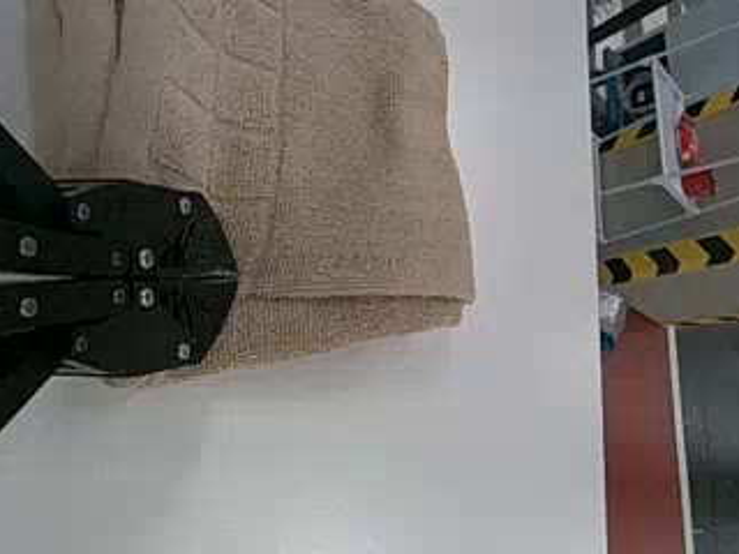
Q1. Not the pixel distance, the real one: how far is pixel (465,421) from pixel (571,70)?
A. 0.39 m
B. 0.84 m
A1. A. 0.39 m

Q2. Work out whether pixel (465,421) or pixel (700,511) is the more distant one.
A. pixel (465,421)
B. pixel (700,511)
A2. B. pixel (700,511)

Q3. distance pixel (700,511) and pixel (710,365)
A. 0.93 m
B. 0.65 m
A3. A. 0.93 m

